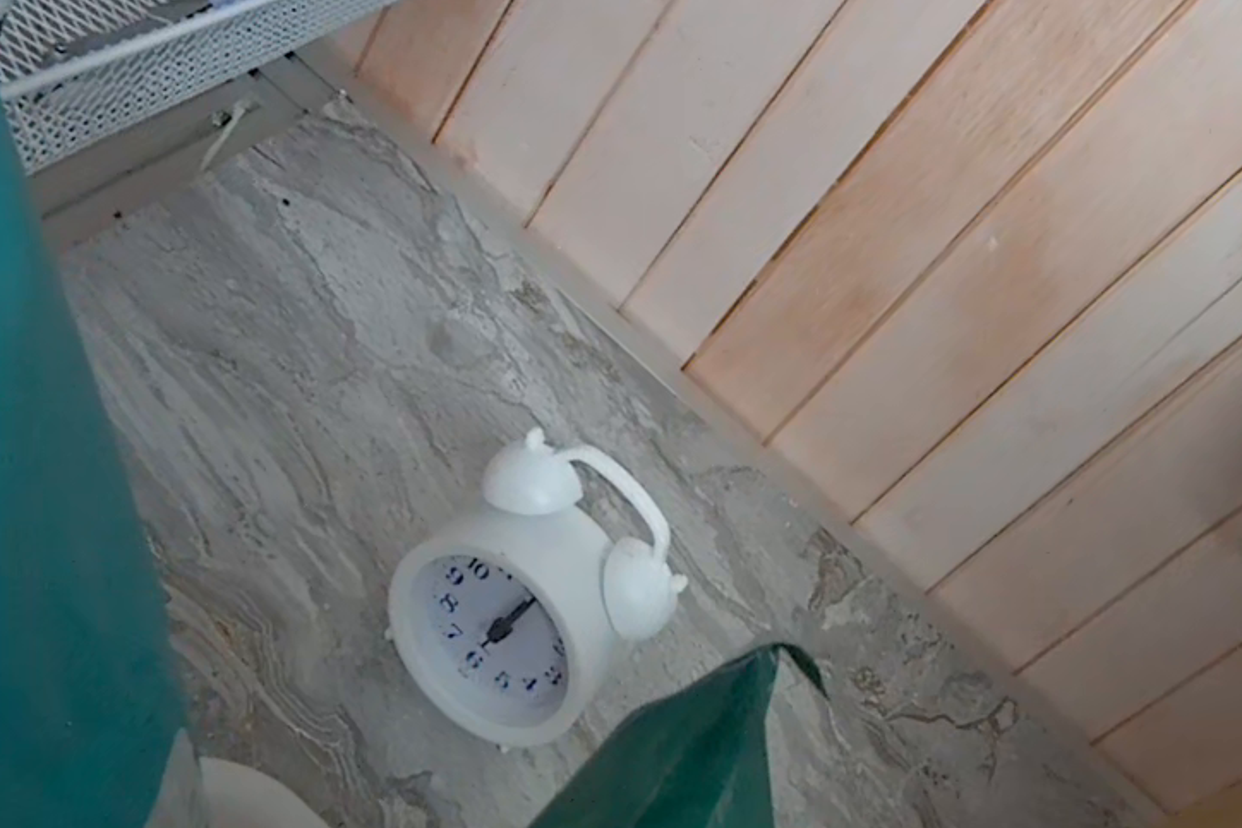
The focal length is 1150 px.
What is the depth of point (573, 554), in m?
0.41
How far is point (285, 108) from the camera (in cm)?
57.0
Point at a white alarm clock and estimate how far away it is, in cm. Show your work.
Position in the image: (520, 599)
Edges: (456, 518), (611, 663)
Size in pixels = √((611 - 456)² + (663 - 518)²) = 212 px
Physical size ≈ 7.3 cm
Distance = focal length × physical size / size in pixels = 1150 × 7.3 / 212 = 39.6 cm
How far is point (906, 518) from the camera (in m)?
0.68
